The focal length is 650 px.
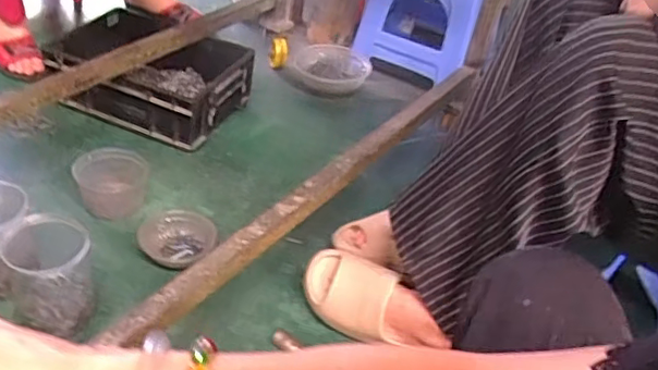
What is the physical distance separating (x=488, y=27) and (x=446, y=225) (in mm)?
614

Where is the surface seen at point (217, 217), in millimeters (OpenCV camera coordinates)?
(-188, 54, 1072)

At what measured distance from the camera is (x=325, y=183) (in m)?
0.912

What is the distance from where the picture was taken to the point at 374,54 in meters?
1.514

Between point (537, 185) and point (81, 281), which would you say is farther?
point (81, 281)

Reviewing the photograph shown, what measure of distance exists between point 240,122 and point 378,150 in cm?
40.0

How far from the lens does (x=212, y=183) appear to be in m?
1.130

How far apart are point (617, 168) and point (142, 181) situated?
70.3 cm

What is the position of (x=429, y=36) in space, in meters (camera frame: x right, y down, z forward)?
(0.262, -0.388, 1.772)

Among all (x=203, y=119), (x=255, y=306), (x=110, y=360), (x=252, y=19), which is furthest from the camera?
(x=252, y=19)

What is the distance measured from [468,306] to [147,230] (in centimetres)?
62.1

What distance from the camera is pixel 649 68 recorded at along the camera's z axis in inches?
25.25

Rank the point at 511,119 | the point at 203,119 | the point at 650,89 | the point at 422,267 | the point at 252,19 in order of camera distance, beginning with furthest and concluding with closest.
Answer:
the point at 252,19, the point at 203,119, the point at 422,267, the point at 511,119, the point at 650,89

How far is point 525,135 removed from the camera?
692 millimetres

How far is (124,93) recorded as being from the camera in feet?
3.828

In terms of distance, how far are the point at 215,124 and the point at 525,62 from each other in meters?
0.649

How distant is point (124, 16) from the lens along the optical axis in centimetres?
137.4

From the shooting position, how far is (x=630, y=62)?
639 millimetres

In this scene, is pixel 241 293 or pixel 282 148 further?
pixel 282 148

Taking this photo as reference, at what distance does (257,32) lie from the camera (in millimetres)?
1493

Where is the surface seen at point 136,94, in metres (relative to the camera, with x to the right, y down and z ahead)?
(-0.347, -0.163, 1.160)

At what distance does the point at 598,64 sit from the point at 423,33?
1.167m

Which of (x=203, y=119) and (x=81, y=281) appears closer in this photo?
(x=81, y=281)
